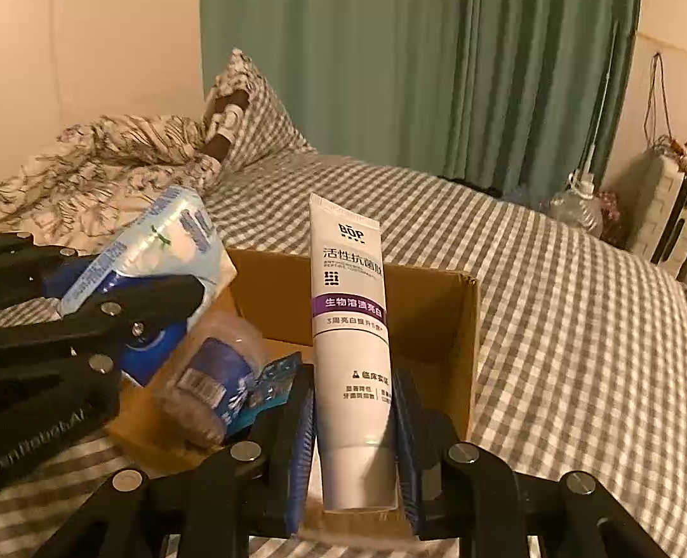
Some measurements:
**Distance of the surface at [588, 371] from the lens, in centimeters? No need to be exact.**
That's 32 centimeters.

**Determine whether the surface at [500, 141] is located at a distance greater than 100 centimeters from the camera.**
Yes

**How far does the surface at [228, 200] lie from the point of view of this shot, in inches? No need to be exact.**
About 23 inches from the camera.

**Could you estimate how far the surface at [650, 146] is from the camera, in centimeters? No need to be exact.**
It's roughly 142 centimeters from the lens.

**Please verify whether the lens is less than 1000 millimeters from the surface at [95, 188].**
Yes

